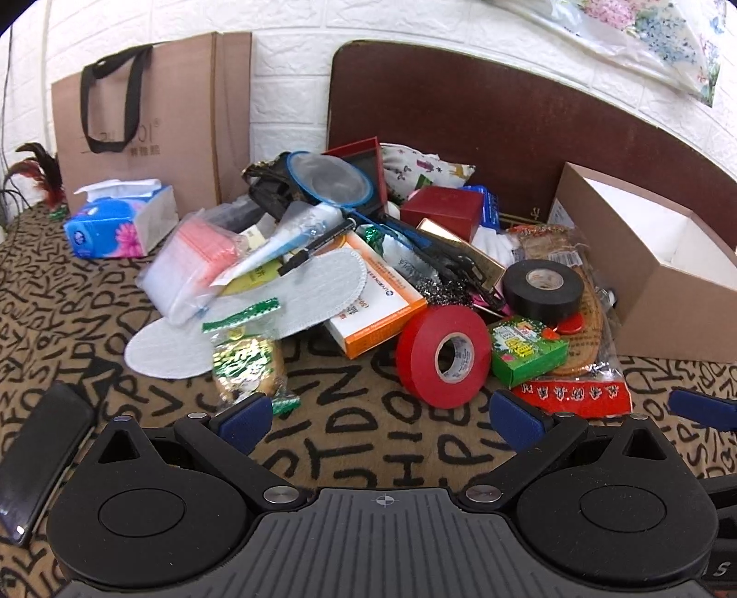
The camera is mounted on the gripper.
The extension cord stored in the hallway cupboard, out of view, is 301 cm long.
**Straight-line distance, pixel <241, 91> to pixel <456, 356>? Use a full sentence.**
The vector from pixel <241, 91> to pixel <456, 356> has a length of 42.9 cm.

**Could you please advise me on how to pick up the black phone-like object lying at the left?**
Grip it gently by its side edges and avoid pressing on its glossy face.

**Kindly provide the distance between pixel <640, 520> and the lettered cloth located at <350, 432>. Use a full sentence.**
The Euclidean distance from pixel <640, 520> to the lettered cloth located at <350, 432> measures 19.1 cm.

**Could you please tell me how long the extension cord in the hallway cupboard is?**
301 cm

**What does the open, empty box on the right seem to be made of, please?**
Cardboard

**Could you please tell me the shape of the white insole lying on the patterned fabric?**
It is long and flat with rounded ends, like the sole of a foot.

